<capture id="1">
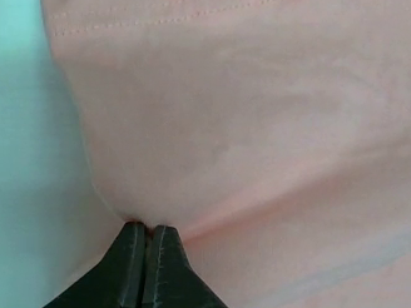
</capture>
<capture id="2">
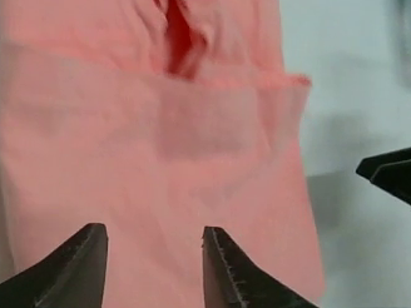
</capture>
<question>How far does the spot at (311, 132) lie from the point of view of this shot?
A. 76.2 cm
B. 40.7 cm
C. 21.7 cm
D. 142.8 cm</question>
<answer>B.</answer>
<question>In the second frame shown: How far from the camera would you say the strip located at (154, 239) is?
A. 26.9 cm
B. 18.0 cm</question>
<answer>A.</answer>
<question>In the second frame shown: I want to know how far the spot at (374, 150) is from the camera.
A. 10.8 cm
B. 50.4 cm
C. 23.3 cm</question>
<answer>B.</answer>
